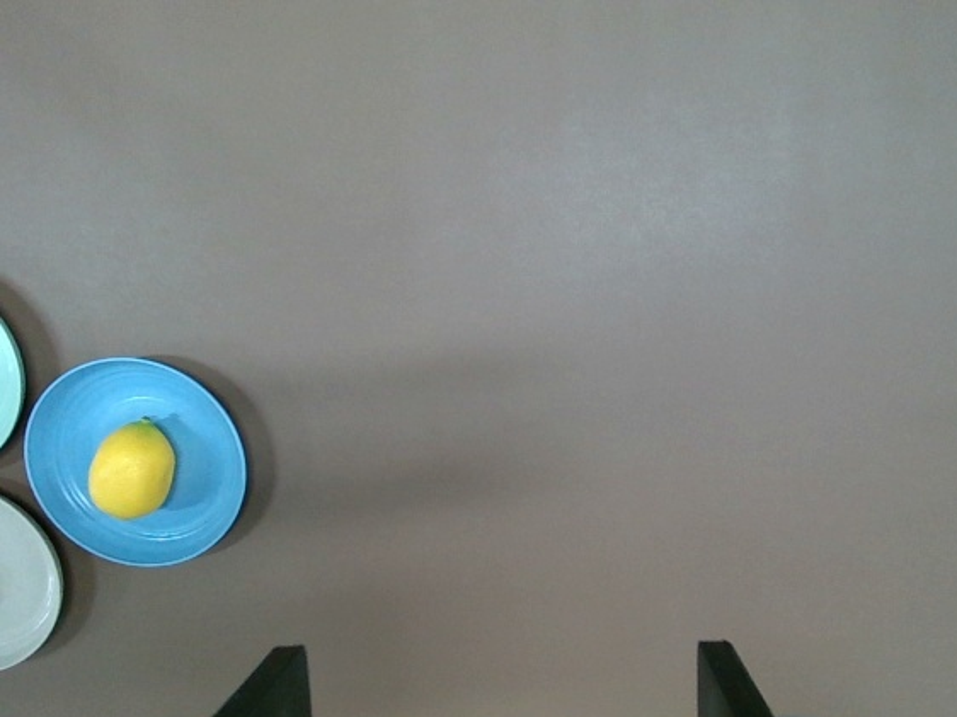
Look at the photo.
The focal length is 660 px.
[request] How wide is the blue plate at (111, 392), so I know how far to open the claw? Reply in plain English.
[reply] To fit around the blue plate at (111, 392), the fingers should spread 0.196 metres.
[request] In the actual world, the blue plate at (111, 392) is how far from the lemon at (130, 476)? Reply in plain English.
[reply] The blue plate at (111, 392) and the lemon at (130, 476) sit about 0.091 metres from each other.
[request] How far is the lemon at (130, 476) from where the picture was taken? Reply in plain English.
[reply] The lemon at (130, 476) appears at a camera distance of 0.553 metres.
